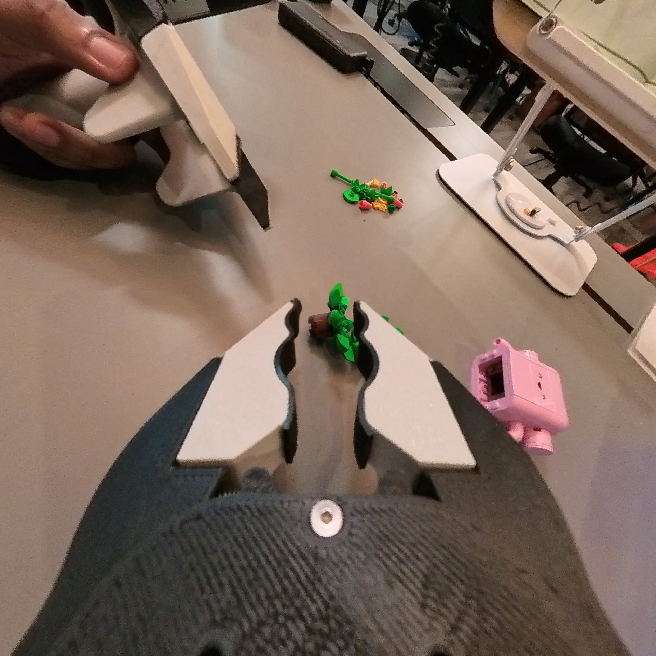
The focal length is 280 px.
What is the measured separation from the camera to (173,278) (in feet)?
0.560

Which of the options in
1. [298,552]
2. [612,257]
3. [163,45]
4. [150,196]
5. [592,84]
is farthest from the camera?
[612,257]

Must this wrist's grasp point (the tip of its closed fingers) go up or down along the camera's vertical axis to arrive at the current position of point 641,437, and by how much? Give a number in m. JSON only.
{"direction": "down", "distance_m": 0.112}

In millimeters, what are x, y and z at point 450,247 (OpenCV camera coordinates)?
(127, -83, 285)

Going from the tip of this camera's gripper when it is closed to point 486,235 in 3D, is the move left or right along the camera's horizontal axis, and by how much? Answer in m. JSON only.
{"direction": "right", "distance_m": 0.183}

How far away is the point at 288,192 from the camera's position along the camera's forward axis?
242mm

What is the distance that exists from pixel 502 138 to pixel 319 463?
3.448 metres

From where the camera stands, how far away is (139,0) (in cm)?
11.2

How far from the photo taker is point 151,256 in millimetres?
173

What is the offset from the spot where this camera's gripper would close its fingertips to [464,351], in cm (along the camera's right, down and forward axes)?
(11.1, 3.3, 7.1)

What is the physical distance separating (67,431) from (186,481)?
10.6 cm

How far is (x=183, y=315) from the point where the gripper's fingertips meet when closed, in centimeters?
8.6

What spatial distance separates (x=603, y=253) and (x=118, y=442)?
59.8cm

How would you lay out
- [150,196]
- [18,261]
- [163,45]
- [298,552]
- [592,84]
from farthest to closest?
[592,84] > [150,196] > [18,261] > [163,45] > [298,552]

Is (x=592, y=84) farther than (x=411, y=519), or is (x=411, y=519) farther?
(x=592, y=84)

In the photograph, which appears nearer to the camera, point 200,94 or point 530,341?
point 200,94

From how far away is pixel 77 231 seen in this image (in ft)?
0.538

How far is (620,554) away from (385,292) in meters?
0.238

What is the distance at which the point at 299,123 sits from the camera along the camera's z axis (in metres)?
0.298

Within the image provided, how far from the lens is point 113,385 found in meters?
0.135

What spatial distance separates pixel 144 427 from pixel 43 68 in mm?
199

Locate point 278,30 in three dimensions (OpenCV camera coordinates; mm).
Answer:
(-69, -421, 390)

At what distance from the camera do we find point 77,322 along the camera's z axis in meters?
0.142

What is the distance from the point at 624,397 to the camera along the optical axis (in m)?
0.265

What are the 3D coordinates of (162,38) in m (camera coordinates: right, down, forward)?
(-0.068, -0.118, 0.112)

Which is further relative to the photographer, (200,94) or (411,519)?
(200,94)

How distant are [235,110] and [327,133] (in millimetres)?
98
